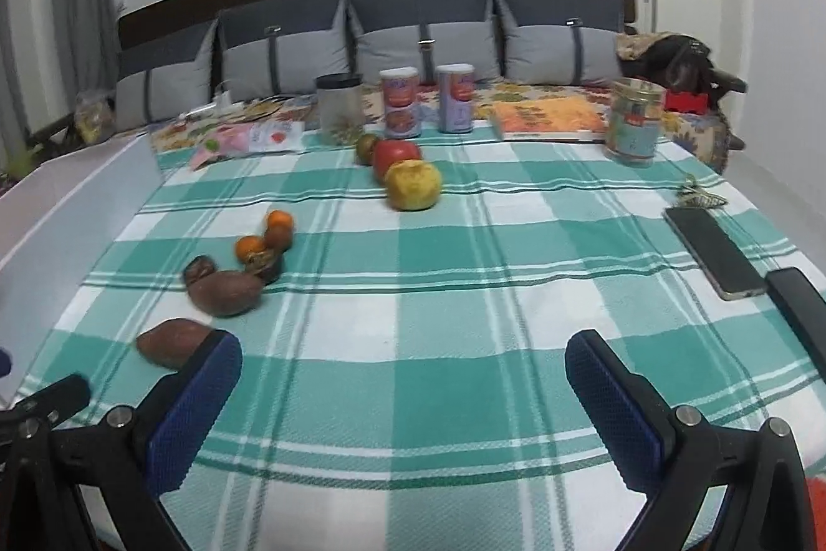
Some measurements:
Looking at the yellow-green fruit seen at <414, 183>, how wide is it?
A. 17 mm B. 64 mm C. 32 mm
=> B.
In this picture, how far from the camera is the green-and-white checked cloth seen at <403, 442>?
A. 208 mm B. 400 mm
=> A.
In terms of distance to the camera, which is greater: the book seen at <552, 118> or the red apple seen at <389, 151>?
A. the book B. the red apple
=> A.
